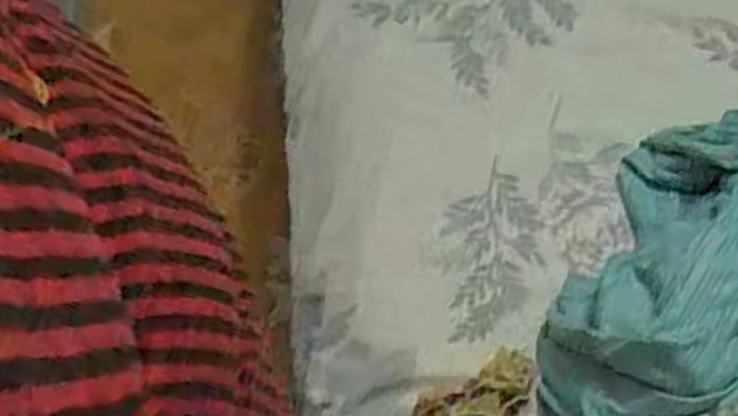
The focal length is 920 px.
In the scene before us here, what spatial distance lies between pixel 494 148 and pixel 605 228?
12.8cm

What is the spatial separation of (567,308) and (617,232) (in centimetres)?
11.0

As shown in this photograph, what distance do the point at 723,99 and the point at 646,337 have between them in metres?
0.317

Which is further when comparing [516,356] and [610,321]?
[516,356]

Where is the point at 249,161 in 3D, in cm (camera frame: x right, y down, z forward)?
(-12.9, -5.1, 106.7)

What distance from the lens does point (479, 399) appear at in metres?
0.723

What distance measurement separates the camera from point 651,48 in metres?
0.892

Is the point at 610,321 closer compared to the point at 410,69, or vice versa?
the point at 610,321

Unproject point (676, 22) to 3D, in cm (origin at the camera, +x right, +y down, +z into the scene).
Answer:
(30.6, -18.7, 90.0)

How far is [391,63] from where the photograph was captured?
36.33 inches

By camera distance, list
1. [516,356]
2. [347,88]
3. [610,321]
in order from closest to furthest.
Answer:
[610,321] → [516,356] → [347,88]

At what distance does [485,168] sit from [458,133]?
0.048 metres

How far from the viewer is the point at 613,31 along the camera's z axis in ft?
2.964

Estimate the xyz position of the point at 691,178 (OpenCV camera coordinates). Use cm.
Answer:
(27.7, -2.7, 76.4)

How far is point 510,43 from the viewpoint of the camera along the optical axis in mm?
892

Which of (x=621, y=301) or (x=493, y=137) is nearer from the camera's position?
(x=621, y=301)

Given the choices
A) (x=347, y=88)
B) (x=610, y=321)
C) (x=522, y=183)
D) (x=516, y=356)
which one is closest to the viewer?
(x=610, y=321)

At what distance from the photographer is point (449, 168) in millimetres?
853

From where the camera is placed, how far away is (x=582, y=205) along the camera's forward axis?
81.8 cm

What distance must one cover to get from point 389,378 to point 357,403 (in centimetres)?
3.3

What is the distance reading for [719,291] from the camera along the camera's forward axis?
624 millimetres

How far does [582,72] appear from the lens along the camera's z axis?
885 mm

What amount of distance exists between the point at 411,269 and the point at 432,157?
114 mm
